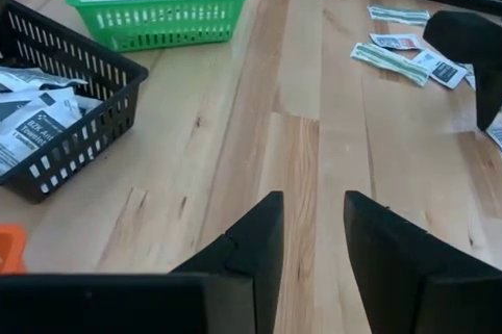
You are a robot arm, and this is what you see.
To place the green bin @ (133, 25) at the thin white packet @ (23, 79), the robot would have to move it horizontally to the left in the image.
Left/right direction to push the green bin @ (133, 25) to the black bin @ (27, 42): left.
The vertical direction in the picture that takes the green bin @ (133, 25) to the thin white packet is down.
